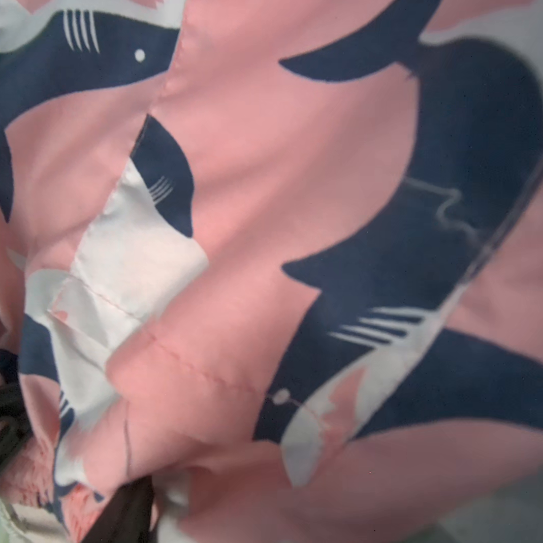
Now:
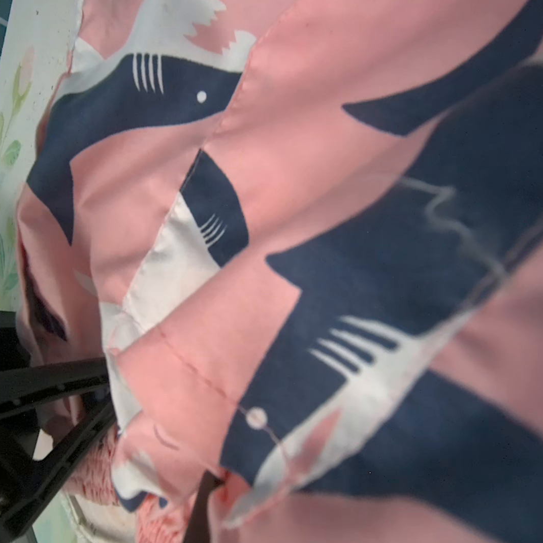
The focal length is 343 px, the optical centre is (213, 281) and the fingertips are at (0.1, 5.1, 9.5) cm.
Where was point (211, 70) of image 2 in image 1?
[147, 27]
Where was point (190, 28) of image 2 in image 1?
out of view
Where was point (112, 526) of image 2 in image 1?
[45, 518]
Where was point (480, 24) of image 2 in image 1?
out of view
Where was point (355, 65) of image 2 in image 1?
[289, 19]
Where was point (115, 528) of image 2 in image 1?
[48, 519]
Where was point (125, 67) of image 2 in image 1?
[56, 25]
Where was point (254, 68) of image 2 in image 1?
[191, 24]
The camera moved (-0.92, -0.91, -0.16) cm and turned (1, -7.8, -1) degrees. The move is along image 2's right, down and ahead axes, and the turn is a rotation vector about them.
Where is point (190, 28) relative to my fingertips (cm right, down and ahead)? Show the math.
In image 1: out of view, so can't triangulate
Estimated depth ≈ 12.9 cm
Right of the camera ≈ -0.9 cm
Down from the camera ≈ -8.9 cm
From the fingertips = (right, down, depth) - fingertips = (-0.9, -8.9, 12.9) - (0.1, 5.1, 9.5) = (-1.0, -14.0, 3.4) cm
Would the fingertips close on that exact spot? no
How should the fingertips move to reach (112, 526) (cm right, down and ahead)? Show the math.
In image 1: (45, 518)
Lens distortion: small
Without the rotation = (45, 518) rotated by (-1, 7.8, 1) degrees = (94, 511)
Parallax in x = 94 - 112 = -18 px
Pixels from centre = 94 - 213 = -119 px
Depth = (focal length * move right - pixels from centre * move ahead) / parallax = (343 * (-0.92) - (-119) * (-0.16)) / (-18) = (-315.56 - 19.04) / (-18) = -334.6 / (-18) = 18.6 cm
Right of the camera ≈ -5.5 cm
Down from the camera ≈ 12.4 cm
From the fingertips = (right, down, depth) - fingertips = (-5.5, 12.4, 18.6) - (0.1, 5.1, 9.5) = (-5.6, 7.3, 9.1) cm
Would the fingertips close on that exact spot? no
